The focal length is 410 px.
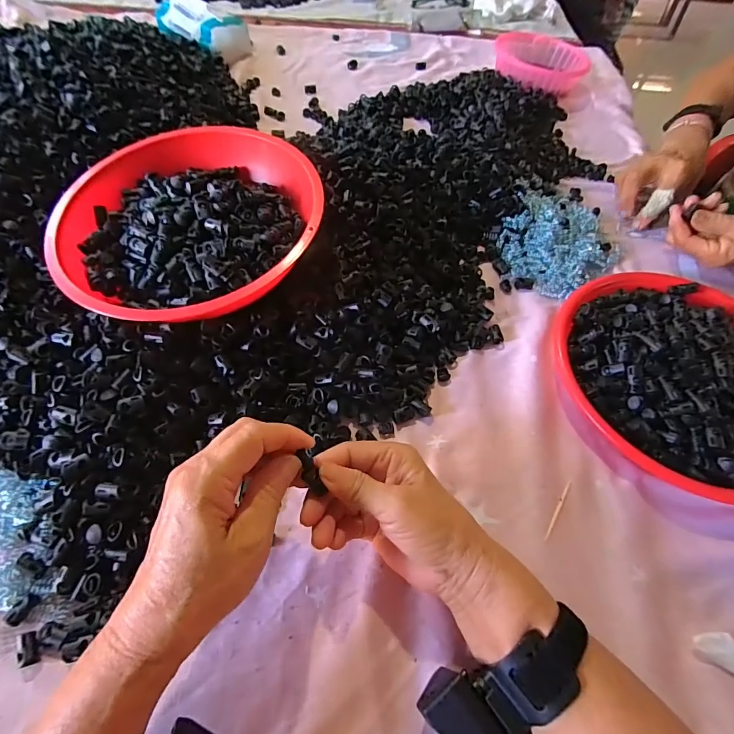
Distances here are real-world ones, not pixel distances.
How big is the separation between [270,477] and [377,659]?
15.1cm

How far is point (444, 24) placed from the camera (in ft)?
2.87

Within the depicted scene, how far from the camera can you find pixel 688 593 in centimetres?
31.4

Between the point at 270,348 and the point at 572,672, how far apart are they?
0.31 meters

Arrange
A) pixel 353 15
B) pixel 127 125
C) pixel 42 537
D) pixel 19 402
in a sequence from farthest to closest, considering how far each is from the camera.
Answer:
pixel 353 15
pixel 127 125
pixel 19 402
pixel 42 537

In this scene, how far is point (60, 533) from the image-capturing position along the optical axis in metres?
0.29

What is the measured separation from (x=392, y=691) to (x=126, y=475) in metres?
0.24

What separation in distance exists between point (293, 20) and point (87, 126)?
0.67 meters

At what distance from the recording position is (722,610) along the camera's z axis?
0.31 meters

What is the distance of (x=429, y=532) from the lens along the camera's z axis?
25.2cm

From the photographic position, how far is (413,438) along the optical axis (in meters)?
0.37

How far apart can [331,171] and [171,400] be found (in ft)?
0.96

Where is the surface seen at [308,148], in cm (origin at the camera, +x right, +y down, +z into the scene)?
(-6.8, -25.4, 47.4)

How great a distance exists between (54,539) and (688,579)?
48.3 centimetres

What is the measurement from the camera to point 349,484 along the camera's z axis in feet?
0.88

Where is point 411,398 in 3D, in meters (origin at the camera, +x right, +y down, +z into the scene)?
(0.041, 0.029, 0.376)

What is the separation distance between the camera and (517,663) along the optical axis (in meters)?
0.24

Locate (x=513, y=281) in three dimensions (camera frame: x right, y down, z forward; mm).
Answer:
(172, -101, 481)

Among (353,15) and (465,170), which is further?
(353,15)

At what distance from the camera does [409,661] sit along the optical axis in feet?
0.93

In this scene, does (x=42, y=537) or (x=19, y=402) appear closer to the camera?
(x=42, y=537)

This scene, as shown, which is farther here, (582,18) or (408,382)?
(582,18)

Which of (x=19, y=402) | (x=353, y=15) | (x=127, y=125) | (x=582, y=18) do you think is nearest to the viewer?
(x=19, y=402)
